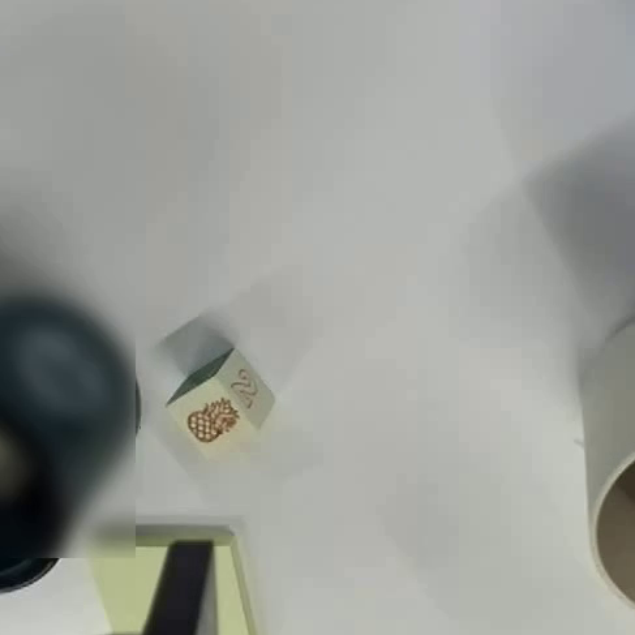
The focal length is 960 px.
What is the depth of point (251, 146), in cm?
36.6
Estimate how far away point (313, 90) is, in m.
0.351
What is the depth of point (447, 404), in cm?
40.6
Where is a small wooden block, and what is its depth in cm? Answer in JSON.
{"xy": [219, 404], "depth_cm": 39.8}
